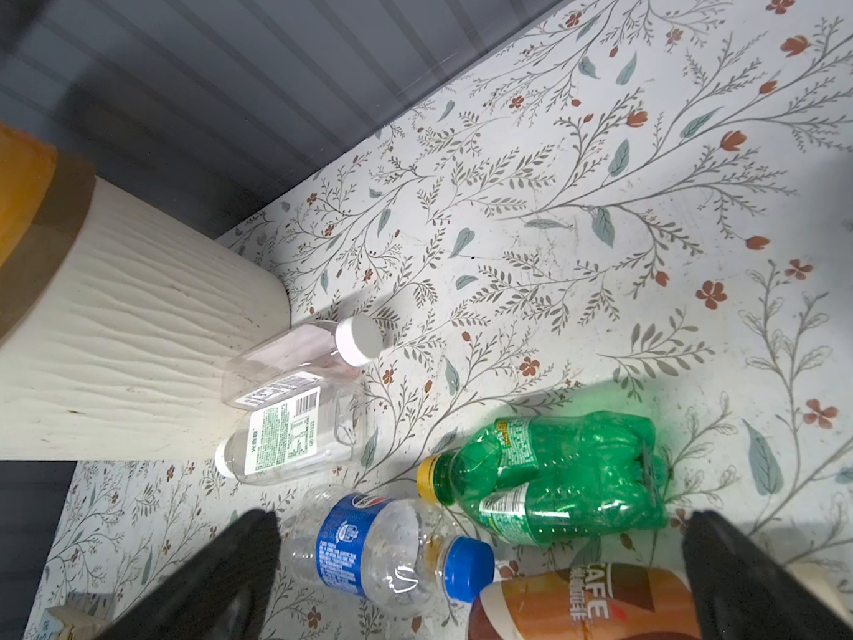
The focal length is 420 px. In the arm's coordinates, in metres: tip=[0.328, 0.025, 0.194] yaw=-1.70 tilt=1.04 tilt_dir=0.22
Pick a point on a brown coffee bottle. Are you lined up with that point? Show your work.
Brown coffee bottle: at (579, 616)
Going straight down, the gripper lands at: (635, 533)
Offset right in the image: about -0.025 m
Offset up in the image: about -0.031 m
Image right, in the arm's axes = (cos(yaw), sin(yaw)) = (cos(-1.70), sin(-1.70)) = (-0.129, -0.992)
Image up, in the arm's axes = (-sin(yaw), cos(yaw)) = (0.992, -0.129)
Move = offset right * image right + offset up * image up = -0.025 * (-0.129, -0.992) + (-0.031) * (0.992, -0.129) = (-0.028, 0.029) m
New position = tip + move = (0.328, 0.025) + (-0.028, 0.029) = (0.300, 0.054) m
Distance to move = sqrt((-0.028)^2 + 0.029^2) = 0.040 m
Lined up (within 0.02 m)? 0.040 >= 0.02, so no
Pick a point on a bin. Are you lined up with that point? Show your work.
Bin: at (119, 343)
Going straight down, the gripper lands at: (635, 533)
Offset right in the image: about -0.359 m
Offset up in the image: about 0.121 m
Image right, in the arm's axes = (cos(yaw), sin(yaw)) = (cos(-1.70), sin(-1.70)) = (-0.129, -0.992)
Image up, in the arm's axes = (-sin(yaw), cos(yaw)) = (0.992, -0.129)
Move = offset right * image right + offset up * image up = -0.359 * (-0.129, -0.992) + 0.121 * (0.992, -0.129) = (0.166, 0.341) m
New position = tip + move = (0.328, 0.025) + (0.166, 0.341) = (0.494, 0.366) m
Distance to move = sqrt(0.166^2 + 0.341^2) = 0.379 m
Lined up (within 0.02 m)? 0.379 >= 0.02, so no
